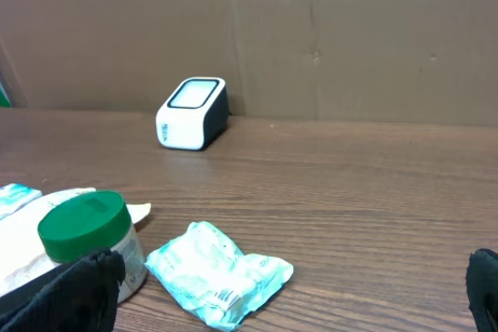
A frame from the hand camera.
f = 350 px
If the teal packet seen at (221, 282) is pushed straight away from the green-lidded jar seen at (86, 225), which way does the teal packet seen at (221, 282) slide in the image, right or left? Right
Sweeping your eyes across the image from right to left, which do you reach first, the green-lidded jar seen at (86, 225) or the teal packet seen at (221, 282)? The teal packet
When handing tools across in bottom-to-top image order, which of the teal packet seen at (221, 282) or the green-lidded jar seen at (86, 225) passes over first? The teal packet
